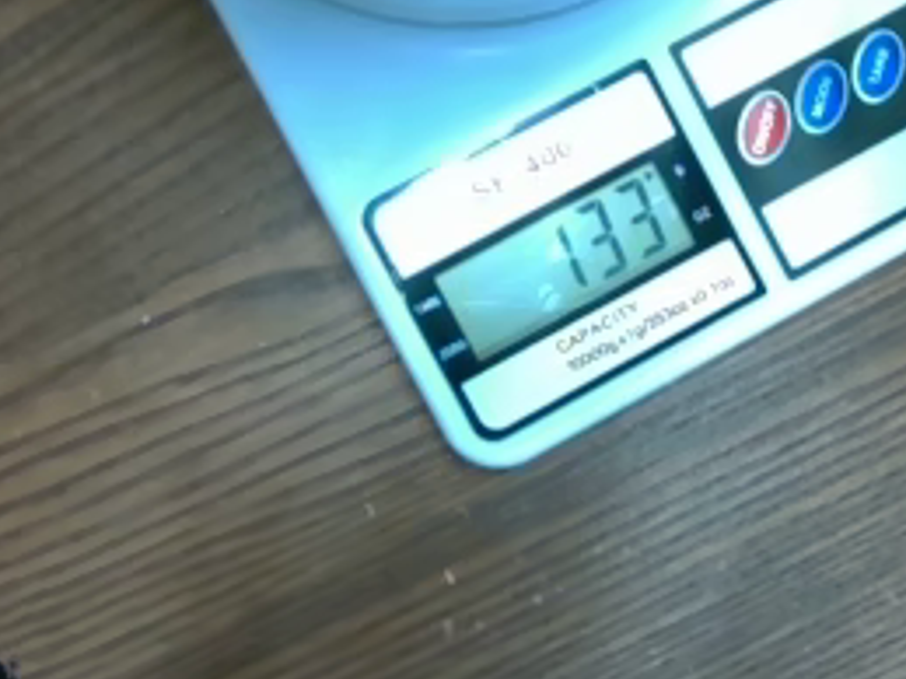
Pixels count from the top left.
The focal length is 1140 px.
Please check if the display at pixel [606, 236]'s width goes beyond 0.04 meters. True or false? false
